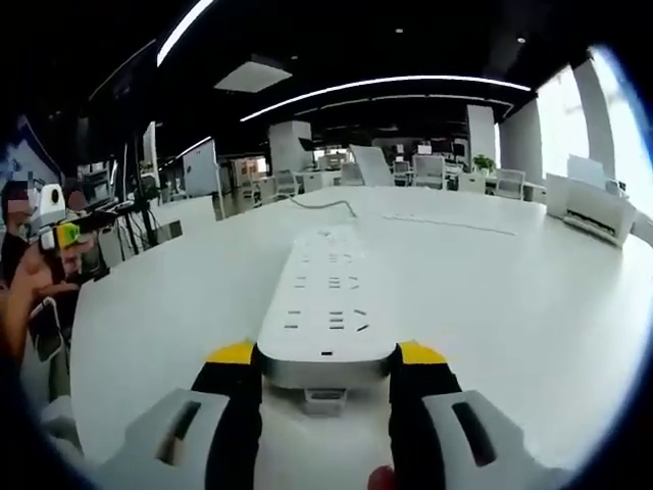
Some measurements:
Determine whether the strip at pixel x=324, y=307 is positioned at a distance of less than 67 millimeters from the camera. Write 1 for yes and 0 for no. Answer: 0
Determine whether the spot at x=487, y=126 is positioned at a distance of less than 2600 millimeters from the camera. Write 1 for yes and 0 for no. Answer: 0
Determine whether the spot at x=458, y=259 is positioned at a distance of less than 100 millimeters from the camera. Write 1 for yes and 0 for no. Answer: 0
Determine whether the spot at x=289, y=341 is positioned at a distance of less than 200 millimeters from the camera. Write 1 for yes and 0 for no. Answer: 1
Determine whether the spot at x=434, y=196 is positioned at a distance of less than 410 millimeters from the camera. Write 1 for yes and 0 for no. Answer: 0
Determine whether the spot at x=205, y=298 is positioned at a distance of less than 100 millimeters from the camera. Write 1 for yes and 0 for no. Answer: 0
